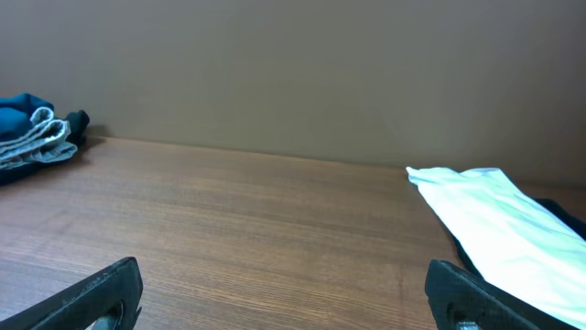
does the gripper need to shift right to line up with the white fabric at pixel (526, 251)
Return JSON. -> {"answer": true}
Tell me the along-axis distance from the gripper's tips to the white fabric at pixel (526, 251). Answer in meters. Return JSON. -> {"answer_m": 0.213}
